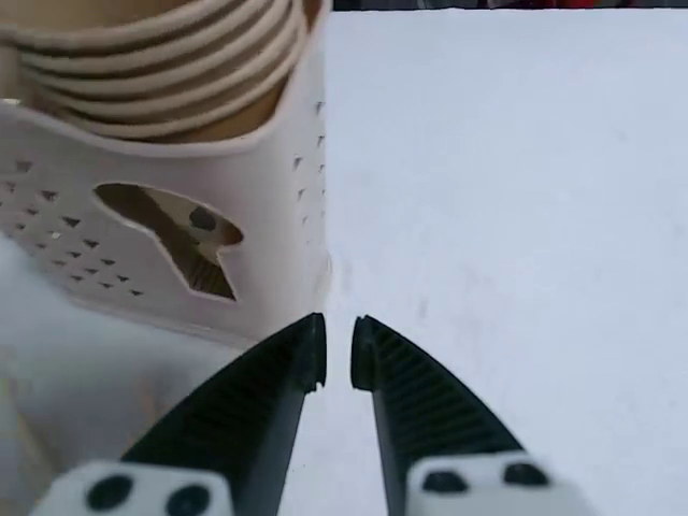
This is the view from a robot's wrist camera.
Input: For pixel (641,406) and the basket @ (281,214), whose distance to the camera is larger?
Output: pixel (641,406)
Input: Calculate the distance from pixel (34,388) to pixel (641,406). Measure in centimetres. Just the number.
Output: 30.1
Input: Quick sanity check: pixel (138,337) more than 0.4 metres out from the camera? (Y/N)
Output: N
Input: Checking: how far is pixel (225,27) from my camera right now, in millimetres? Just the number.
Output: 107
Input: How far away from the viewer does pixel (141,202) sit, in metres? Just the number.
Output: 0.172
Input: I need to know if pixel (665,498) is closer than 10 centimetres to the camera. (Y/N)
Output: N
